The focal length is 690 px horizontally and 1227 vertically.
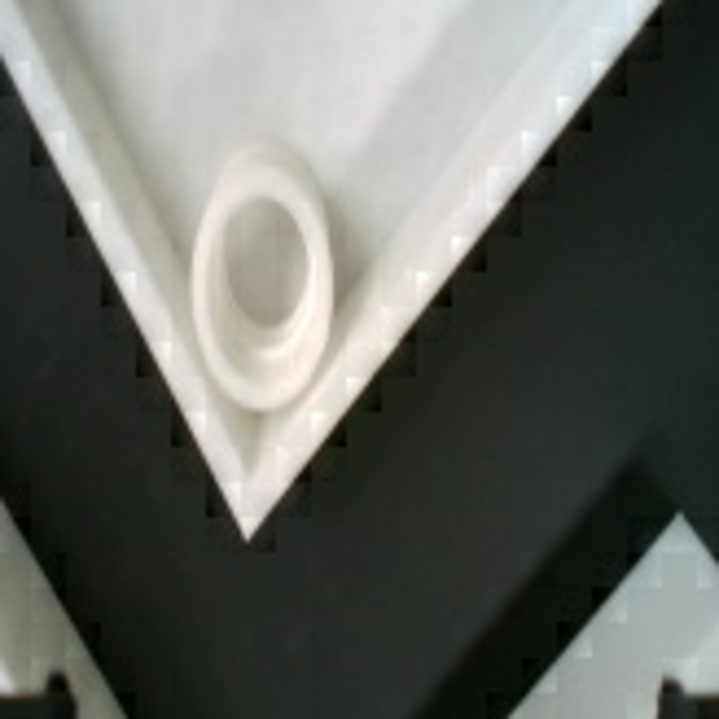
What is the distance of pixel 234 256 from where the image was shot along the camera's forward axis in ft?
0.597

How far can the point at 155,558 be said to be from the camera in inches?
7.65

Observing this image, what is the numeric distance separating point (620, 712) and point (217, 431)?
0.114m

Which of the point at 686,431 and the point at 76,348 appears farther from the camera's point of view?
the point at 686,431

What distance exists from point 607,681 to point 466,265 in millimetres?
74

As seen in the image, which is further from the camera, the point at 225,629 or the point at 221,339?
the point at 225,629

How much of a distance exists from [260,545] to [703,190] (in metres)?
0.133

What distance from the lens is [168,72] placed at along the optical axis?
6.81 inches

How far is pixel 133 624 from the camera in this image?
19.7cm

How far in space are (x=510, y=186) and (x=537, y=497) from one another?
65 mm

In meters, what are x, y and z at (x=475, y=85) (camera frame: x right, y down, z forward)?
(0.030, -0.040, 0.181)

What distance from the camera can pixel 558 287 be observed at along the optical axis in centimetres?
19.3

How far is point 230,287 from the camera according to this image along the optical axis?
183 mm

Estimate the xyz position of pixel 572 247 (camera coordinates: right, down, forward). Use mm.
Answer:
(57, -17, 192)

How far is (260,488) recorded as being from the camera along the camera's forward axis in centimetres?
16.3

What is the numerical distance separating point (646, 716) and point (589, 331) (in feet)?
0.192

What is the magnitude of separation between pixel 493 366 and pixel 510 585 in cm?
3.9

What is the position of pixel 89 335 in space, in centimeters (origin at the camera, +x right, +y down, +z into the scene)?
(-7.2, -0.4, 18.2)

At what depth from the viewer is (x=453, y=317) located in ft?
0.628

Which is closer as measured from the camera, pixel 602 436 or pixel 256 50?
pixel 256 50

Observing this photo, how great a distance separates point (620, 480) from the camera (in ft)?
0.672
